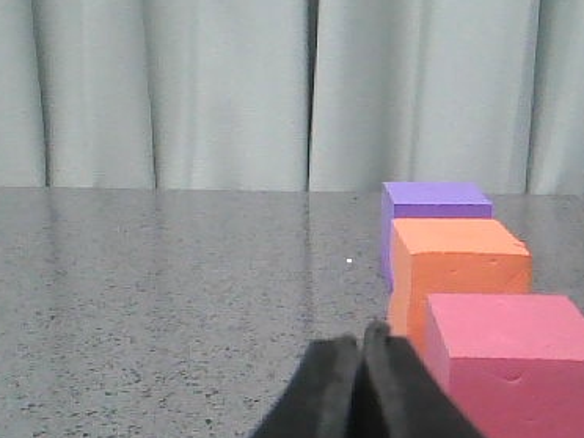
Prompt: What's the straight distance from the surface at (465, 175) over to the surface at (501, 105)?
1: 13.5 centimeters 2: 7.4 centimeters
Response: 2

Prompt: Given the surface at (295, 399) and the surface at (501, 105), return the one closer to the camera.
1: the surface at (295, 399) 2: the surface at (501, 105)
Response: 1

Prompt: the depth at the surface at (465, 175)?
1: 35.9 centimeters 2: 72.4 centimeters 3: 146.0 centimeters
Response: 2

